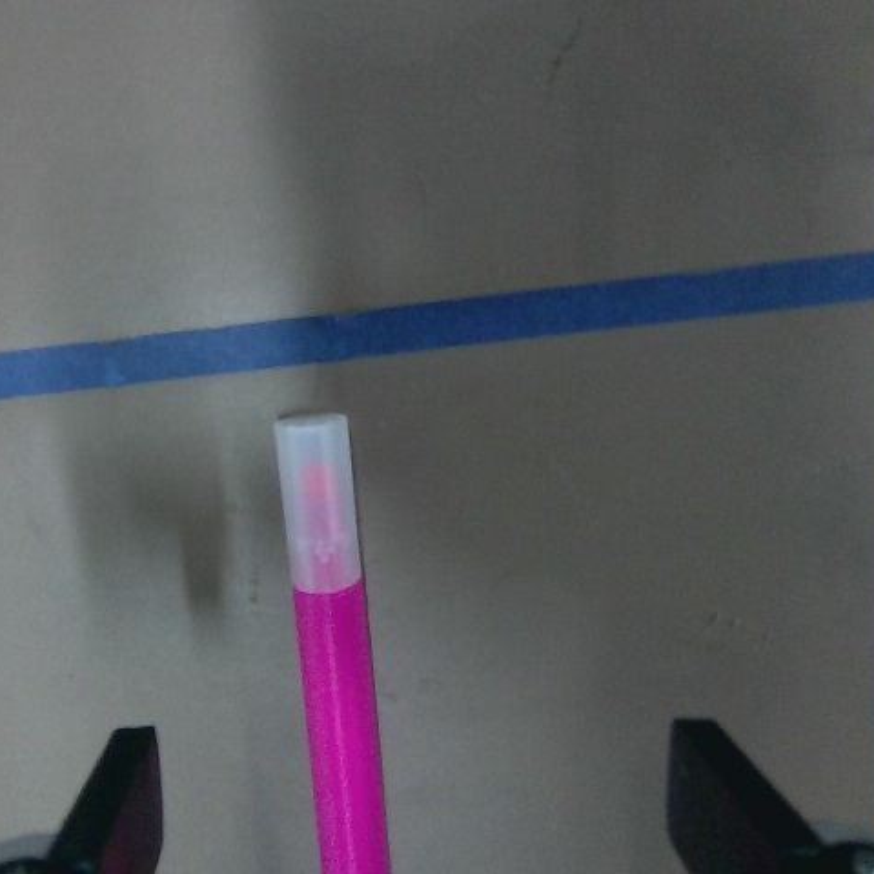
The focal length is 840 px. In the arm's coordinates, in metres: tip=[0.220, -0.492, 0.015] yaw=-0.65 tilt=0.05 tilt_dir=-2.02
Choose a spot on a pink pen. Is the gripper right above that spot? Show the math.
Pink pen: pixel (312, 441)
Going straight down, the gripper lands at: (396, 664)
Offset right in the picture ≈ -0.018 m
Offset up in the picture ≈ 0.054 m
Picture right, in the arm's axes = (cos(yaw), sin(yaw)) = (cos(-0.65), sin(-0.65)) = (0.796, -0.605)
Picture up, in the arm's axes = (-sin(yaw), cos(yaw)) = (0.605, 0.796)
Move = offset right × picture right + offset up × picture up = -0.018 × (0.796, -0.605) + 0.054 × (0.605, 0.796) = (0.018, 0.054) m
Target = tip + move = (0.220, -0.492) + (0.018, 0.054) = (0.238, -0.438) m
Distance to move = √(0.018² + 0.054²) = 0.057 m
Lined up (within 0.02 m)? 0.057 ≥ 0.02, so no
